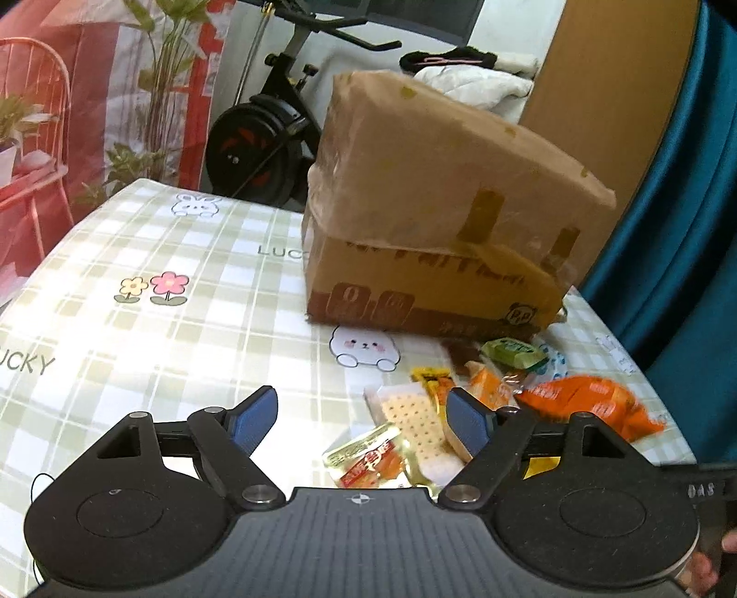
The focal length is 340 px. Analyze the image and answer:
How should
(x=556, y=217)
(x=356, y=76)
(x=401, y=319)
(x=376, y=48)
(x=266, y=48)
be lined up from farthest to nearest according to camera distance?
1. (x=266, y=48)
2. (x=376, y=48)
3. (x=401, y=319)
4. (x=556, y=217)
5. (x=356, y=76)

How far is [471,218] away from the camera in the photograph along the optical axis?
0.285 m

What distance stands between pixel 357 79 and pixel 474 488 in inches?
10.15

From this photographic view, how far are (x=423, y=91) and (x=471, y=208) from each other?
10.8 cm

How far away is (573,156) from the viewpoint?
0.623m

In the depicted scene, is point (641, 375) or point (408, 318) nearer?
point (408, 318)

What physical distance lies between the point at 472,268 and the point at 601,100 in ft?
2.050

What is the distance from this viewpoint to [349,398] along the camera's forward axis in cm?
29.4

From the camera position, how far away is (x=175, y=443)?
83 millimetres

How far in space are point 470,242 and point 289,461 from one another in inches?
9.40

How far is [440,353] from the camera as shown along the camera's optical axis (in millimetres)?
372

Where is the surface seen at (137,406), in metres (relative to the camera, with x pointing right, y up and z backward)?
(-0.179, -0.072, -0.220)

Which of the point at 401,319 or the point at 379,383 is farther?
the point at 401,319

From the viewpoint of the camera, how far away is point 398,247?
0.296 metres

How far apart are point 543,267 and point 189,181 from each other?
1136mm

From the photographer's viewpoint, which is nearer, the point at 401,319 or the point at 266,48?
the point at 401,319

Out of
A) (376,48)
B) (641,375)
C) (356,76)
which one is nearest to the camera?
(356,76)

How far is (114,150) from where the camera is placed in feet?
2.219

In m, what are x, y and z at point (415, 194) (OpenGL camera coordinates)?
(0.038, 0.095, -0.265)

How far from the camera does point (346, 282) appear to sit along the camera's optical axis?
0.319 meters

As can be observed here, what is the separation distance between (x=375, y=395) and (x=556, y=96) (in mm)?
731

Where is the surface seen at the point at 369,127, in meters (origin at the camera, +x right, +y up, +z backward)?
(0.001, 0.134, -0.225)

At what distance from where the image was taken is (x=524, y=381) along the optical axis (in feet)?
1.173
